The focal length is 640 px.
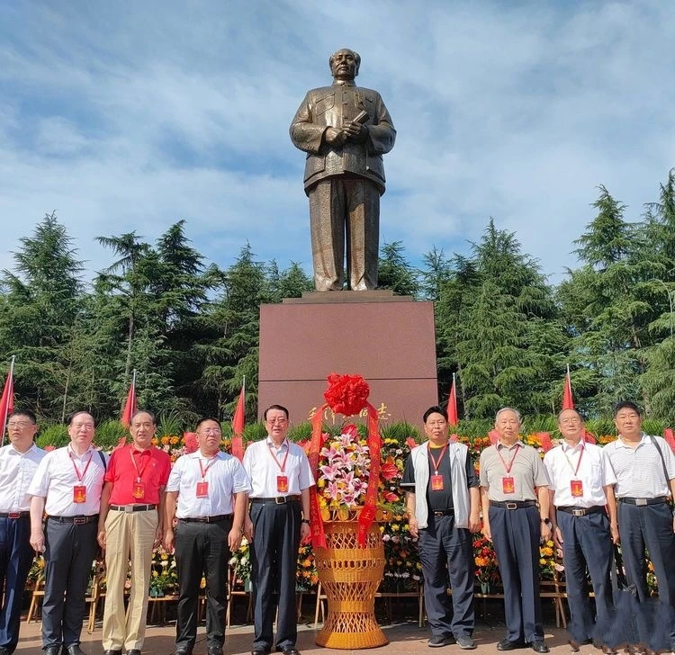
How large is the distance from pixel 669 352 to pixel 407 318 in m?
14.0

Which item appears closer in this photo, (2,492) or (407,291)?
(2,492)

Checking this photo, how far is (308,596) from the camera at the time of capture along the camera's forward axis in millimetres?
5258

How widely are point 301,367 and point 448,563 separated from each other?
7.86 ft

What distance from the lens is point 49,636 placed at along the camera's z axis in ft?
12.2

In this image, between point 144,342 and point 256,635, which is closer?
point 256,635

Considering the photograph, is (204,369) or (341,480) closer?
(341,480)

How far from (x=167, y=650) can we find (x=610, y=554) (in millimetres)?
2851

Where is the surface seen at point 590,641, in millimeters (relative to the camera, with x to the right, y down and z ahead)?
(1567, 1940, 3936)

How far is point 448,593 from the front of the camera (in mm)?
4461

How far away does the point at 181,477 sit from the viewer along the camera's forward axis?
3.91 metres

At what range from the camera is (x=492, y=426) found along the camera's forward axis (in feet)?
20.0

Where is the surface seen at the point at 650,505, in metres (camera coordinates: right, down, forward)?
(1.92, 1.09, 3.92)

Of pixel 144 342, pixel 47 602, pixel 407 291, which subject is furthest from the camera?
pixel 407 291

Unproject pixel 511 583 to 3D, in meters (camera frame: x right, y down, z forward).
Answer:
(1.08, 1.59, 3.95)

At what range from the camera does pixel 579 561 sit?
3.94 metres

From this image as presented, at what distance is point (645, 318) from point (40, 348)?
20.7 metres

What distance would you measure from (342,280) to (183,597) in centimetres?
370

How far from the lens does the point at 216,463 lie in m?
3.95

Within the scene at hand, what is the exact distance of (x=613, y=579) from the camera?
12.7 ft

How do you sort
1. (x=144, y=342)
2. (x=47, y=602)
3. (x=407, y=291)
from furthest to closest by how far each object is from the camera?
(x=407, y=291), (x=144, y=342), (x=47, y=602)

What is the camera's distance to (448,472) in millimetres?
4156

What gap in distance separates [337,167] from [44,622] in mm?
4715
